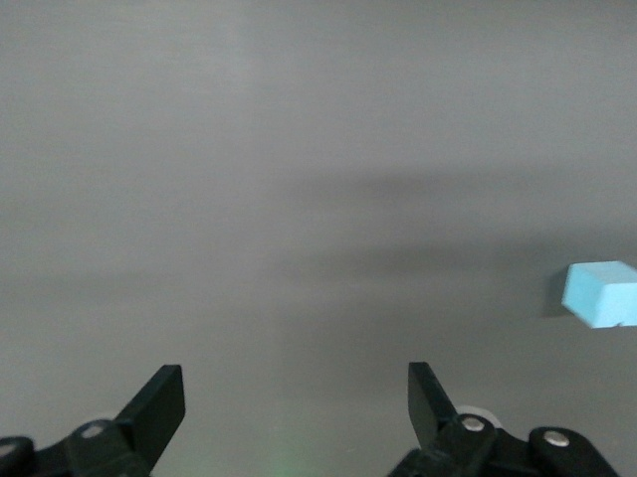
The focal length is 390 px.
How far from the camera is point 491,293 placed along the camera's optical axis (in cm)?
48.7

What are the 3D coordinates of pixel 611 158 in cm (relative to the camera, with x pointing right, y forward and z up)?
(33.1, 43.6, 9.6)

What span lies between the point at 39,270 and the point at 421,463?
507mm

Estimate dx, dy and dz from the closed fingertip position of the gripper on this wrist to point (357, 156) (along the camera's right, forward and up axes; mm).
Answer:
(50, 257, 156)

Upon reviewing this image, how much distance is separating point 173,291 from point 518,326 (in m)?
0.44

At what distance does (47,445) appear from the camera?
0.53 meters

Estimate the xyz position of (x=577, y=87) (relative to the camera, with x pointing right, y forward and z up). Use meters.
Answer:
(0.273, 0.408, 0.166)

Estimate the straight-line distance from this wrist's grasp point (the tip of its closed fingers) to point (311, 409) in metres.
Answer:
0.41

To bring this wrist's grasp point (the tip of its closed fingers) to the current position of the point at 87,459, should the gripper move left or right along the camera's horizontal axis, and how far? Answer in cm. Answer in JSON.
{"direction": "left", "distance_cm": 4.6}

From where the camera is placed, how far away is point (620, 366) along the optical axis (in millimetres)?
536

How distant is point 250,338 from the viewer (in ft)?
1.61

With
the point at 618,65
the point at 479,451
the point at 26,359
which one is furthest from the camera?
the point at 26,359

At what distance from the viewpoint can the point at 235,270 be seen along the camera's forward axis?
0.46 meters

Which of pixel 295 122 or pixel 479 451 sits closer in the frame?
pixel 479 451

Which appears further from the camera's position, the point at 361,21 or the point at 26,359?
the point at 26,359

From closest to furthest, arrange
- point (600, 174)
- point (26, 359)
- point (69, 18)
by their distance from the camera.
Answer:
point (69, 18), point (600, 174), point (26, 359)

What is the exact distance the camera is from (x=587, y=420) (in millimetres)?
566

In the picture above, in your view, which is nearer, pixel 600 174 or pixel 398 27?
pixel 398 27

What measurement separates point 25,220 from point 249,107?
0.926 ft

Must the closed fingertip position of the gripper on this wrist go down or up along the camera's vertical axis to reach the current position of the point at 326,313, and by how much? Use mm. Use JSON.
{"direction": "down", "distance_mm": 27}

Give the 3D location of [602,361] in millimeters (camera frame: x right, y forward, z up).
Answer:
(391, 532, -165)

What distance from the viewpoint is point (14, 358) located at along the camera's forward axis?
48.4 cm

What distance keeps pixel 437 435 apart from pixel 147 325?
448mm

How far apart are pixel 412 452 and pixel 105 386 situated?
1.762 feet

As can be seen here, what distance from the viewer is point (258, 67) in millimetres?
386

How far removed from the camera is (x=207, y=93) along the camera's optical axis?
392mm

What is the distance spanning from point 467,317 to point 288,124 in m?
0.33
